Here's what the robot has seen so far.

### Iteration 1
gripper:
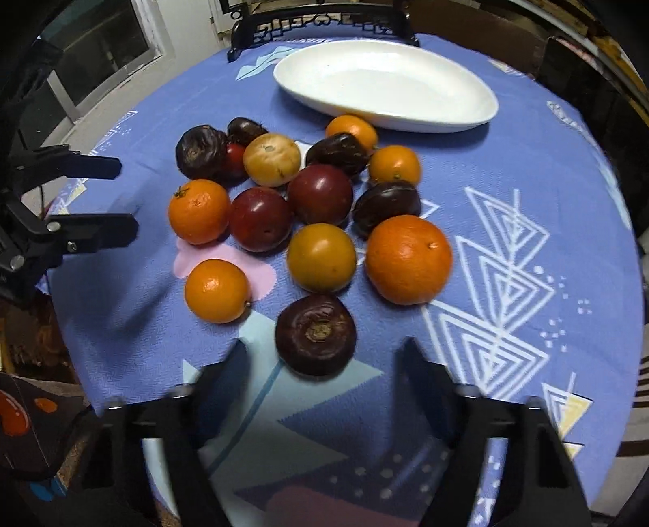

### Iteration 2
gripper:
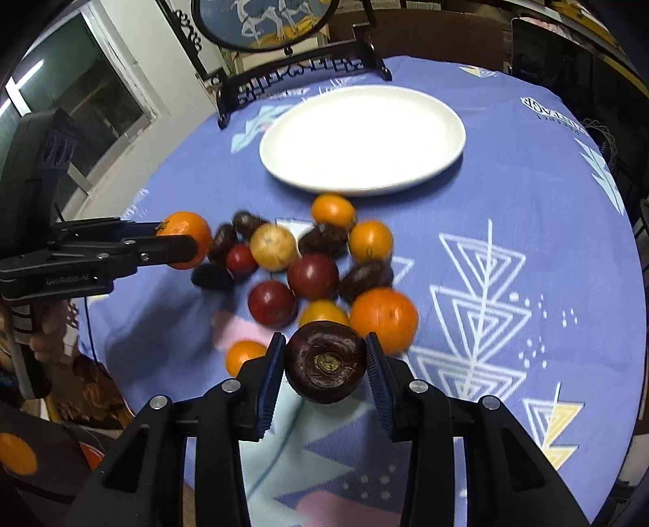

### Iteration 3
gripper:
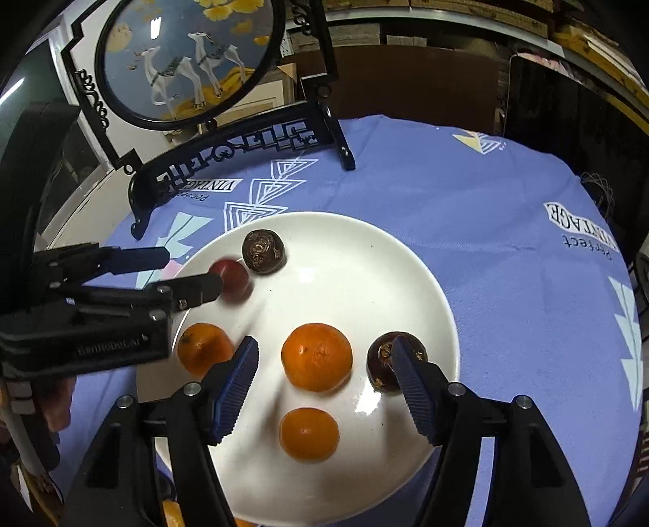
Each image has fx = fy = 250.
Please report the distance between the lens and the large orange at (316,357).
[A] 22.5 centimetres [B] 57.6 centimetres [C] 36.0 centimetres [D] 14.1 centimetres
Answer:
D
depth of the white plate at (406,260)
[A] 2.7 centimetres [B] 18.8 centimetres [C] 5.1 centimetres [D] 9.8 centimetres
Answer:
B
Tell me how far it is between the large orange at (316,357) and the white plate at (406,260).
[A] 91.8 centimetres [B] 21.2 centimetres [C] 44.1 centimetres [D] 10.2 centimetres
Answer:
D
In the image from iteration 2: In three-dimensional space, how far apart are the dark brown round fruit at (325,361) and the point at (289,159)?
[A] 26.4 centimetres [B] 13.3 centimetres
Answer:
A
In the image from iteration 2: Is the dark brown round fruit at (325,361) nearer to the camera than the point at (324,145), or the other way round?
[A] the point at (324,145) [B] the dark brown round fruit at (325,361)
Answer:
B
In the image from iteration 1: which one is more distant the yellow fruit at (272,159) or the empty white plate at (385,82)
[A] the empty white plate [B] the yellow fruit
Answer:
A
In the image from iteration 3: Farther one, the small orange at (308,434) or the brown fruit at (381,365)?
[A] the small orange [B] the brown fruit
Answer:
B
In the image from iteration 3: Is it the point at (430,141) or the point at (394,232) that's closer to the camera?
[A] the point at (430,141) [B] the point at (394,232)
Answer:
B
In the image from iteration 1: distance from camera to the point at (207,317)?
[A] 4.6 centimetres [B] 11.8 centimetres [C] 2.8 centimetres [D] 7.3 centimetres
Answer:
B
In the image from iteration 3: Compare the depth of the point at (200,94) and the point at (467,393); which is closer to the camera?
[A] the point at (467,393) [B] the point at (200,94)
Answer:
A
